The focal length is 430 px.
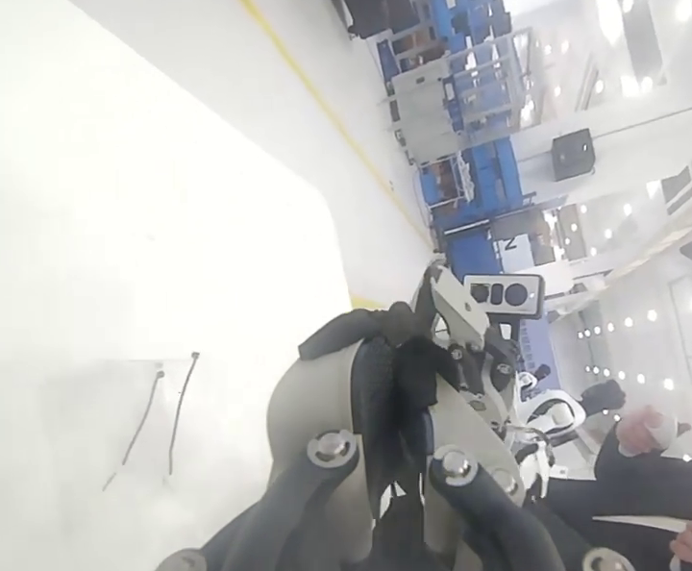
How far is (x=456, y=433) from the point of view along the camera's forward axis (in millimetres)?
103

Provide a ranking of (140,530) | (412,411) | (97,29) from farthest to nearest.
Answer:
(97,29) → (140,530) → (412,411)

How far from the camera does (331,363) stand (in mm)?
117

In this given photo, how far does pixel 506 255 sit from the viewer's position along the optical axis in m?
5.992

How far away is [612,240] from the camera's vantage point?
6196 millimetres

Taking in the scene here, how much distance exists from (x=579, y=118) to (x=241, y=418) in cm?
626.7

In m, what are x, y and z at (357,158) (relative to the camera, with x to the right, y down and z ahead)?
(0.140, -0.992, 3.741)

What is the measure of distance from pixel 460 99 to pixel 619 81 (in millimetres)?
2211

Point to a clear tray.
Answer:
[92, 387]

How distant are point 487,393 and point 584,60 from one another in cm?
699.2

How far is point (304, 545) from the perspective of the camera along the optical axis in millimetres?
73

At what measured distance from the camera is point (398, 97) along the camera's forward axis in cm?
559.0

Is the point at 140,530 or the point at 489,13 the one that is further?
the point at 489,13

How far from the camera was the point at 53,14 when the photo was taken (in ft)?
1.307

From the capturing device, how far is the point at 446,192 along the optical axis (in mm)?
5920

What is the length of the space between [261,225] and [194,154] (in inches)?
4.53

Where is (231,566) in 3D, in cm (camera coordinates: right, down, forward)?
(-1.8, 4.6, 6.6)

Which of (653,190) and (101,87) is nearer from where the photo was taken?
(101,87)
